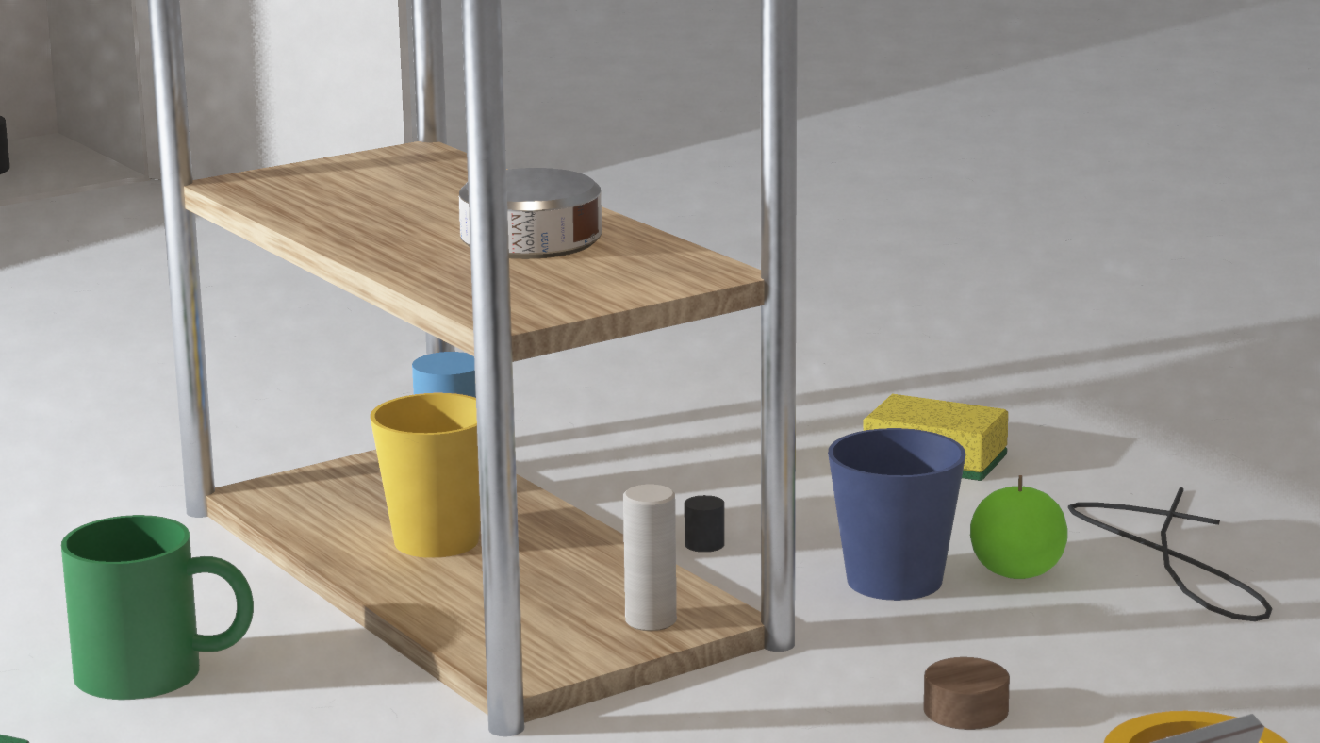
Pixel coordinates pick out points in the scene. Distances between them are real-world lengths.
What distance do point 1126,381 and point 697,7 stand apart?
147.0 cm

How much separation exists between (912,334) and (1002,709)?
2.277ft

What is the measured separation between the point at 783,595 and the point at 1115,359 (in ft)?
1.967

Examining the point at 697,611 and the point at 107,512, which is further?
the point at 107,512

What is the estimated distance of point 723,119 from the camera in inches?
113.09

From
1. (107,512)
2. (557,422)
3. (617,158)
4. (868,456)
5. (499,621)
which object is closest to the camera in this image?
(499,621)

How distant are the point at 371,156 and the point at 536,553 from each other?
30.2 centimetres

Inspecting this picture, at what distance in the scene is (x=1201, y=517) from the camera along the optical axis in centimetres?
180.4

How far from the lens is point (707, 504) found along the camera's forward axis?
1.767 metres

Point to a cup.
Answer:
[430,471]

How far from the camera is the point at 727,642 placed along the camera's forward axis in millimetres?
1609

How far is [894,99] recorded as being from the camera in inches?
116.02

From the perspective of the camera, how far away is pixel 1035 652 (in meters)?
1.618

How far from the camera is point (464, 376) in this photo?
5.886 feet

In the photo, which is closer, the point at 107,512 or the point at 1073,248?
the point at 107,512

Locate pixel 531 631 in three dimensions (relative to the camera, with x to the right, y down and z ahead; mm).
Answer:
(-77, 155, 1619)

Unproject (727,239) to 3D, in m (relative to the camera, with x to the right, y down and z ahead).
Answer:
(0.061, -0.119, 2.446)

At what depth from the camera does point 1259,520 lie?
1.806m

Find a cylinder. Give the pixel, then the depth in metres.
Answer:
(704, 523), 1.761 metres
